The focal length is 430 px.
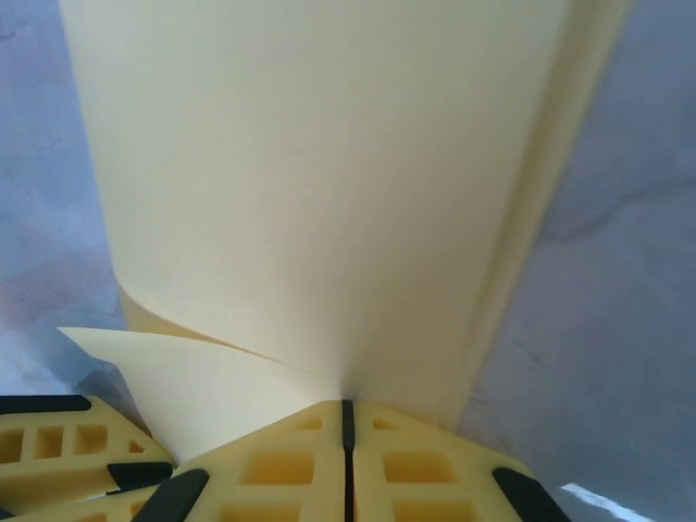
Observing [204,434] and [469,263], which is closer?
[469,263]

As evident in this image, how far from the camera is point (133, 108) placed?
0.298ft

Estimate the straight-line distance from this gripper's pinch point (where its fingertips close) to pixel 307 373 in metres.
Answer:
0.01

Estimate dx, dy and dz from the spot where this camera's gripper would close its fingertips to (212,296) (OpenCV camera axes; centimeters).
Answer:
(-3.3, -2.7, 1.0)

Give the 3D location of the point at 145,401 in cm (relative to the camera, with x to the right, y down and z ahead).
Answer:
(-7.0, 4.9, 15.1)

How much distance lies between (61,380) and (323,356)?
0.16m

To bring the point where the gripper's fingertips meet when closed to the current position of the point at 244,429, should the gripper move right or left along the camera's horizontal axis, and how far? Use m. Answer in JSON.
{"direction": "left", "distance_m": 0.030}

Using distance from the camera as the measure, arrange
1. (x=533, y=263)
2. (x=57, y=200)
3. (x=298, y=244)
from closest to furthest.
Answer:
(x=533, y=263), (x=298, y=244), (x=57, y=200)

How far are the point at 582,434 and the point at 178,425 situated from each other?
0.405 feet

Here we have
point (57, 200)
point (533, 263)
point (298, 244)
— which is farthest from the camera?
point (57, 200)

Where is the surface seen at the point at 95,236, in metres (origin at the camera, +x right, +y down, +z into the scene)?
(-0.071, -0.008, 0.122)

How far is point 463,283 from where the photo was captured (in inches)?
2.64

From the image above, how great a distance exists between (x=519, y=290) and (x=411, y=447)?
0.03 meters

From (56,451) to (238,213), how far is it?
120 millimetres

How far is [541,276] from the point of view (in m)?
0.06

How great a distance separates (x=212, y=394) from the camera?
4.79 inches

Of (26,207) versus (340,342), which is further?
(26,207)

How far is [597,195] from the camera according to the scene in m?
0.05

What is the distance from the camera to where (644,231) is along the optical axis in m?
0.05

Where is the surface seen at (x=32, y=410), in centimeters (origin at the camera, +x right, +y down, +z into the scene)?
(-10.4, 4.9, 14.1)

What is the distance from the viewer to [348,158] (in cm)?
6.9

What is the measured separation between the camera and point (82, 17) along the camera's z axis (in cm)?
8.8

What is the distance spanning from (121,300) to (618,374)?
0.418ft

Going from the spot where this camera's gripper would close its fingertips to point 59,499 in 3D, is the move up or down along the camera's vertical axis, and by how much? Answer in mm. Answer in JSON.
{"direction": "down", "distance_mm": 41}

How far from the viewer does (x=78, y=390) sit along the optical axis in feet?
0.60

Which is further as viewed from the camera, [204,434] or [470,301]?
[204,434]
